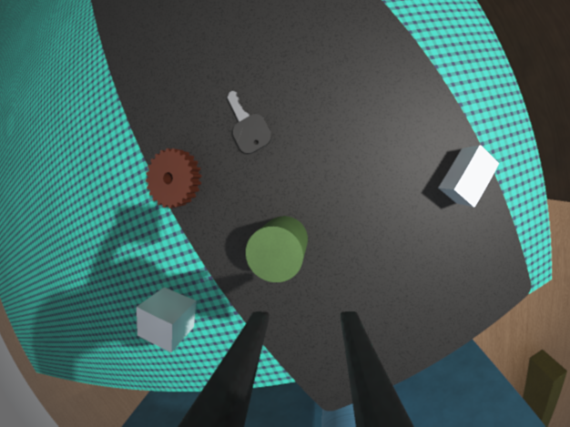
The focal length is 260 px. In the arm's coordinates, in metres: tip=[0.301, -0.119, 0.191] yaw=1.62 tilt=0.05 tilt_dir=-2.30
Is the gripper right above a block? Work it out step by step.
Block: pixel (166, 319)
Where the gripper would land: (314, 250)
Error right in the picture ~ -0.115 m
Error up in the picture ~ -0.048 m
Picture right, in the arm's axes = (cos(yaw), sin(yaw)) = (cos(1.62), sin(1.62)) = (-0.049, 0.999)
Picture up, in the arm's axes = (-sin(yaw), cos(yaw)) = (-0.999, -0.049)
Move = error right * picture right + error up * picture up = -0.115 * (-0.049, 0.999) + (-0.048) * (-0.999, -0.049) = (0.054, -0.113) m
New position = tip + move = (0.301, -0.119) + (0.054, -0.113) = (0.355, -0.232) m
Length of the move = sqrt(0.054**2 + (-0.113)**2) = 0.125 m
Lined up (within 0.02 m)? 0.125 >= 0.02, so no
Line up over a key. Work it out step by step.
Key: pixel (249, 127)
Where the gripper would land: (314, 250)
Error right in the picture ~ -0.048 m
Error up in the picture ~ 0.094 m
Picture right, in the arm's axes = (cos(yaw), sin(yaw)) = (cos(1.62), sin(1.62)) = (-0.049, 0.999)
Picture up, in the arm's axes = (-sin(yaw), cos(yaw)) = (-0.999, -0.049)
Move = error right * picture right + error up * picture up = -0.048 * (-0.049, 0.999) + 0.094 * (-0.999, -0.049) = (-0.092, -0.053) m
New position = tip + move = (0.301, -0.119) + (-0.092, -0.053) = (0.209, -0.172) m
Length of the move = sqrt((-0.092)**2 + (-0.053)**2) = 0.106 m
Lined up before the move (within 0.02 m)? 0.106 >= 0.02, so no
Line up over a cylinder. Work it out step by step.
Cylinder: pixel (277, 249)
Where the gripper would land: (314, 250)
Error right in the picture ~ -0.020 m
Error up in the picture ~ 0.012 m
Picture right, in the arm's axes = (cos(yaw), sin(yaw)) = (cos(1.62), sin(1.62)) = (-0.049, 0.999)
Picture up, in the arm's axes = (-sin(yaw), cos(yaw)) = (-0.999, -0.049)
Move = error right * picture right + error up * picture up = -0.020 * (-0.049, 0.999) + 0.012 * (-0.999, -0.049) = (-0.011, -0.021) m
New position = tip + move = (0.301, -0.119) + (-0.011, -0.021) = (0.290, -0.140) m
Length of the move = sqrt((-0.011)**2 + (-0.021)**2) = 0.024 m
Lined up before the move (within 0.02 m)? 0.024 >= 0.02, so no
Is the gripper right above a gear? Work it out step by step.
Gear: pixel (181, 177)
Where the gripper would land: (314, 250)
Error right in the picture ~ -0.100 m
Error up in the picture ~ 0.058 m
Picture right, in the arm's axes = (cos(yaw), sin(yaw)) = (cos(1.62), sin(1.62)) = (-0.049, 0.999)
Picture up, in the arm's axes = (-sin(yaw), cos(yaw)) = (-0.999, -0.049)
Move = error right * picture right + error up * picture up = -0.100 * (-0.049, 0.999) + 0.058 * (-0.999, -0.049) = (-0.053, -0.103) m
New position = tip + move = (0.301, -0.119) + (-0.053, -0.103) = (0.248, -0.222) m
Length of the move = sqrt((-0.053)**2 + (-0.103)**2) = 0.116 m
Lined up (within 0.02 m)? 0.116 >= 0.02, so no
